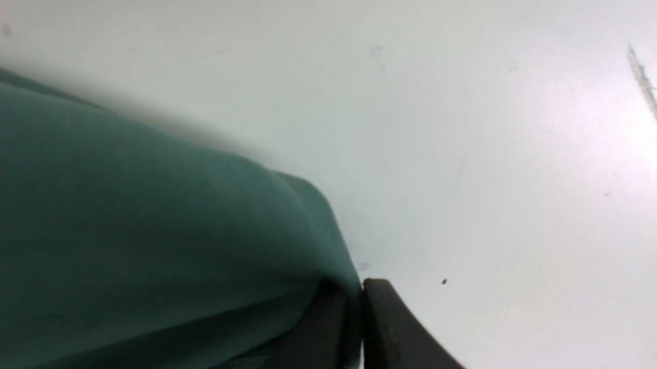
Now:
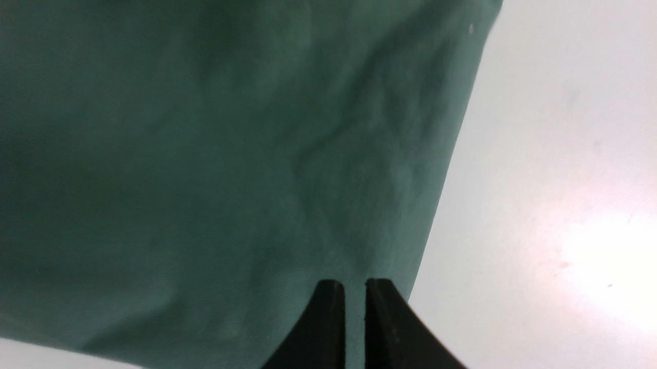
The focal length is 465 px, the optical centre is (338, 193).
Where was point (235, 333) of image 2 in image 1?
out of view
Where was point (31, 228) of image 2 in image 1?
out of view
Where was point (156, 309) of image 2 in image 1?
out of view
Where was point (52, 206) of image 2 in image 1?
out of view
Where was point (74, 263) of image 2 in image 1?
out of view
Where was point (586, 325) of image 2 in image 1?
hidden
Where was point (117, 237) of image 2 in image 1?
out of view
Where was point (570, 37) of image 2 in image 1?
out of view
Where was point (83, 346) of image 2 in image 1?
out of view
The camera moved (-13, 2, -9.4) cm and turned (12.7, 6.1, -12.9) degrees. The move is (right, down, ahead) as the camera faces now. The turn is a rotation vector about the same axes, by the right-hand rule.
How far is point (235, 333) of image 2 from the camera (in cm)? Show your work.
Match in image 1: out of view, so can't triangulate
Depth by eye ~ 21.6 cm
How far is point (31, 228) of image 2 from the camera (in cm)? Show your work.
Match in image 1: out of view, so can't triangulate
Depth by eye ~ 19.3 cm
